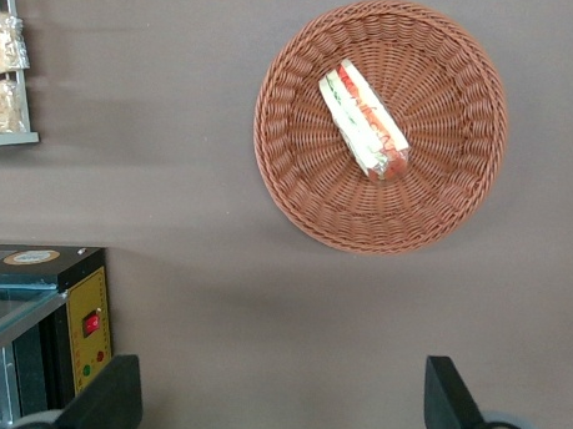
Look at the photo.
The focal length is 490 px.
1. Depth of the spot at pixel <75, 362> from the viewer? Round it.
Approx. 60 centimetres.
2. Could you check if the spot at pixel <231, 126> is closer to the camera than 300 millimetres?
Nope.
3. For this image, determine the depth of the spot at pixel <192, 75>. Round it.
Approx. 62 centimetres.
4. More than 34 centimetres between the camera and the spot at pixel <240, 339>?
Yep.
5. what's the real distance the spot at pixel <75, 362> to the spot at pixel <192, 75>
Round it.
Approx. 38 centimetres.
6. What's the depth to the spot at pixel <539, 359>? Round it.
Approx. 65 centimetres.
